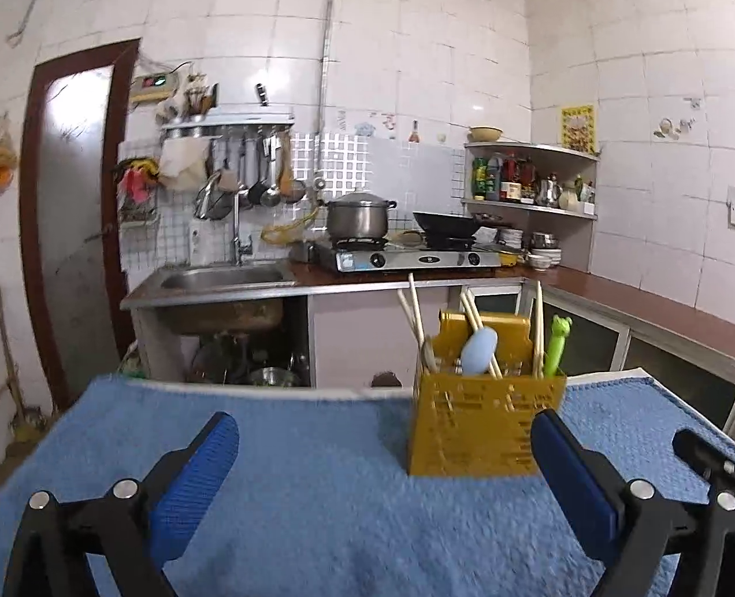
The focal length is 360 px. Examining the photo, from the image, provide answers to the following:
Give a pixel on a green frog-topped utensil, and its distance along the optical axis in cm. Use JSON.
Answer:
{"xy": [557, 345], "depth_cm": 32.7}

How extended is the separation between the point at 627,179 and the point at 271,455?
1896mm

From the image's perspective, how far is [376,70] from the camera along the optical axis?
1.546 meters

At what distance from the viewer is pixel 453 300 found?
1.376 metres

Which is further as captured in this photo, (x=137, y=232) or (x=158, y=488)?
(x=137, y=232)

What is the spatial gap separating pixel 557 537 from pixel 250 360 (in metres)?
1.433

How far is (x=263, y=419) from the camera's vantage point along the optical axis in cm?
44.0

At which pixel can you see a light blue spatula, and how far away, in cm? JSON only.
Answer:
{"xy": [479, 351], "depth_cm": 36.0}

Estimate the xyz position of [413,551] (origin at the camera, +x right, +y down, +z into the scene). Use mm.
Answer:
(38, 220, 254)

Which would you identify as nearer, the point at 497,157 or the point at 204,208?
the point at 204,208

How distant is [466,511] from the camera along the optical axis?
29.8 cm

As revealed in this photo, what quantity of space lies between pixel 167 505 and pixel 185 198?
5.344ft

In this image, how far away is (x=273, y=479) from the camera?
0.334m

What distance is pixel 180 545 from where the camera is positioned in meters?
0.063

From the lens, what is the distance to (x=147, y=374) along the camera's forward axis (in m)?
0.989

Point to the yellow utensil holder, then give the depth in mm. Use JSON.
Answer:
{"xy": [483, 426], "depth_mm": 329}

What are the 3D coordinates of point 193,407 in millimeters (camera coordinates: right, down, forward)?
(-247, 151, 445)

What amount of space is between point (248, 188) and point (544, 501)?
1.474 metres

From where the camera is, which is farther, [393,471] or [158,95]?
[158,95]

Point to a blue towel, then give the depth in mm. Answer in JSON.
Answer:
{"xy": [324, 525], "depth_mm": 281}

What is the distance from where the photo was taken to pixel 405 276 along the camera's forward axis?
1.274m
